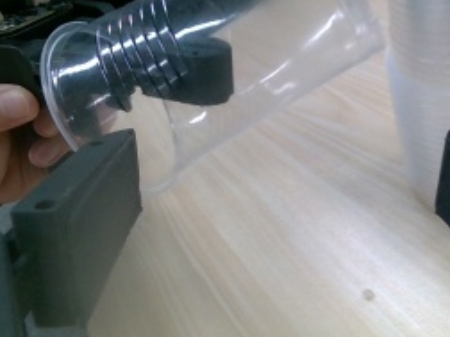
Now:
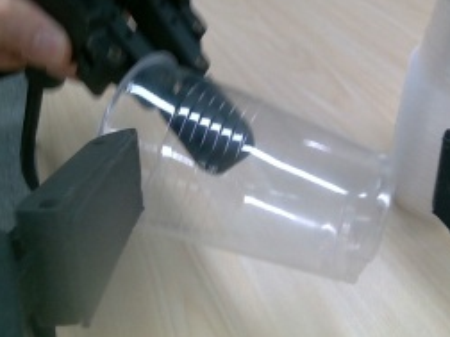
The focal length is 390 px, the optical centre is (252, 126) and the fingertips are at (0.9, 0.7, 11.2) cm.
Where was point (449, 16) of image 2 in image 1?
[403, 9]
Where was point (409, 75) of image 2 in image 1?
[390, 76]
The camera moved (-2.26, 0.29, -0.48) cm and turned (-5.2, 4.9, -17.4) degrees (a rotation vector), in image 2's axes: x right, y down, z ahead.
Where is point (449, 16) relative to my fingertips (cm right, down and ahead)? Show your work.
Same point in image 1: (403, 9)
Lens distortion: small
Corrected for the turn = (403, 9) rotated by (5.2, -4.9, 17.4) degrees = (402, 20)
Disparity in x = 402 - 449 = -47 px
Pixels from centre = 402 - 252 = 150 px
Depth = (focal length × move right - pixels from centre × move ahead) / disparity = (390 × (-2.26) - 150 × (-0.48)) / (-47) = (-881.4 - (-72)) / (-47) = -809.4 / (-47) = 17.2 cm
Right of the camera = (x - centre x) × depth / focal length = (449 - 252) × 17.2 / 390 = 8.7 cm
Down from the camera = (y - centre y) × depth / focal length = (16 - 126) × 17.2 / 390 = -4.9 cm
From the fingertips = (right, down, depth) - fingertips = (8.7, -4.9, 17.2) - (0.9, 0.7, 11.2) = (7.8, -5.6, 6.0) cm
Would closing now pinch that exact spot? no
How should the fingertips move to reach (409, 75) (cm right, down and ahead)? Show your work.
Same point in image 1: (390, 76)
Lens distortion: small
Corrected for the turn = (390, 76) rotated by (5.2, -4.9, 17.4) degrees = (369, 80)
Disparity in x = 369 - 409 = -40 px
Pixels from centre = 369 - 252 = 117 px
Depth = (focal length × move right - pixels from centre × move ahead) / disparity = (390 × (-2.26) - 117 × (-0.48)) / (-40) = (-881.4 - (-56.16)) / (-40) = -825.24 / (-40) = 20.6 cm
Right of the camera = (x - centre x) × depth / focal length = (409 - 252) × 20.6 / 390 = 8.3 cm
Down from the camera = (y - centre y) × depth / focal length = (75 - 126) × 20.6 / 390 = -2.7 cm
From the fingertips = (right, down, depth) - fingertips = (8.3, -2.7, 20.6) - (0.9, 0.7, 11.2) = (7.4, -3.4, 9.4) cm
Would closing now pinch that exact spot? no
